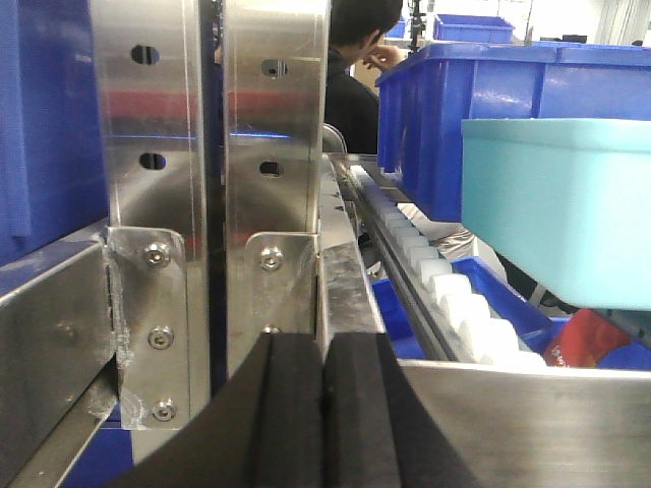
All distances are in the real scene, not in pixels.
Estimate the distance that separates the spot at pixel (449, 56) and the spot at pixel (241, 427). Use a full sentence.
The actual distance between the spot at pixel (449, 56) and the spot at pixel (241, 427) is close to 16.4 inches.
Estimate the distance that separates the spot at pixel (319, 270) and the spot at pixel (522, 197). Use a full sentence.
The actual distance between the spot at pixel (319, 270) and the spot at pixel (522, 197) is close to 7.1 inches.
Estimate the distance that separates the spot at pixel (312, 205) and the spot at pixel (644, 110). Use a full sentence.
The actual distance between the spot at pixel (312, 205) and the spot at pixel (644, 110) is close to 14.6 inches.
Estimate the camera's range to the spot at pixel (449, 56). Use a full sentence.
The spot at pixel (449, 56) sits 17.1 inches from the camera.
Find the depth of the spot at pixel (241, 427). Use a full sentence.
The spot at pixel (241, 427) has a depth from the camera of 3.1 inches.
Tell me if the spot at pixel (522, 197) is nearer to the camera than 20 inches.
Yep.
